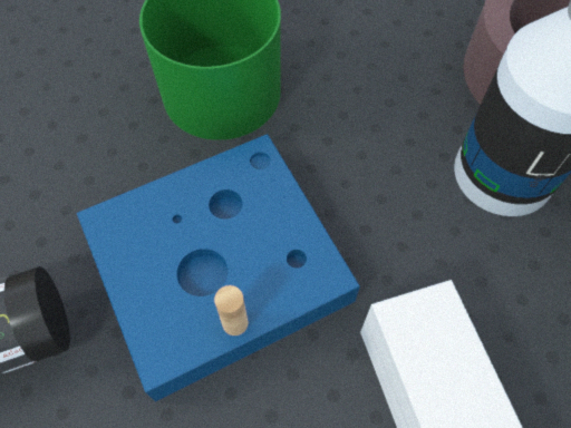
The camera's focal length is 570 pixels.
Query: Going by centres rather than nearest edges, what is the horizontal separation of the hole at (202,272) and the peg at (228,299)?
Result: 0.03 m.
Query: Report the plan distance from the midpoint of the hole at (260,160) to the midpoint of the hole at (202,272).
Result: 0.08 m.
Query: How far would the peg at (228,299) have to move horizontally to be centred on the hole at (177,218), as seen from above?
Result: 0.07 m.
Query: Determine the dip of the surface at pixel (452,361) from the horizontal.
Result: 0 degrees.
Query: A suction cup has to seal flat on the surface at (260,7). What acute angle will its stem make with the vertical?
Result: 90 degrees.
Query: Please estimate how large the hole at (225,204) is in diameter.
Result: 0.02 m.
